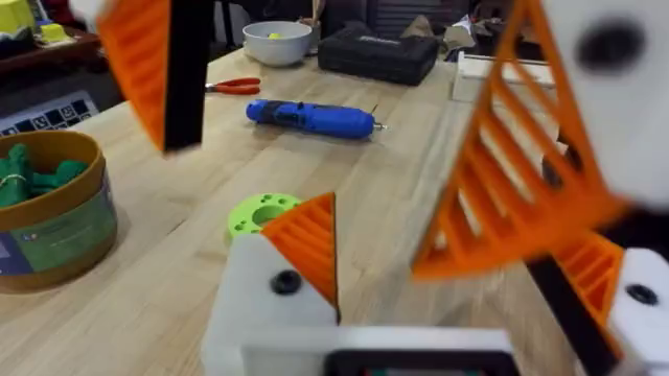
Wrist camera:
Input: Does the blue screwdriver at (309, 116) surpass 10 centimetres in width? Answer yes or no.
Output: No
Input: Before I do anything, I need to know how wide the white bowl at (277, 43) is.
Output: 14.4 centimetres
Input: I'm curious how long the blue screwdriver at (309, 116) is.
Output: 20.9 centimetres
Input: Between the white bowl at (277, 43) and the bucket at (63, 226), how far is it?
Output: 58.2 centimetres
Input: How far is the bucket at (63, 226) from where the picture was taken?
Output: 32.4 centimetres
